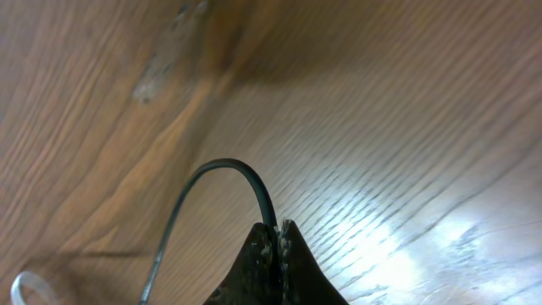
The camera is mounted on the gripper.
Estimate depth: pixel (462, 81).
It's 15.7 cm away.
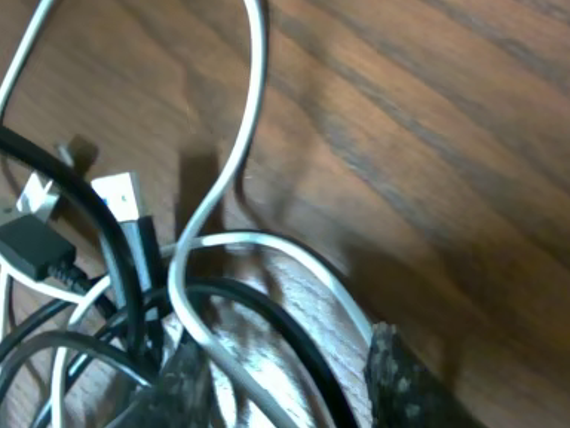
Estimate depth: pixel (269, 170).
It's 13.8 cm away.
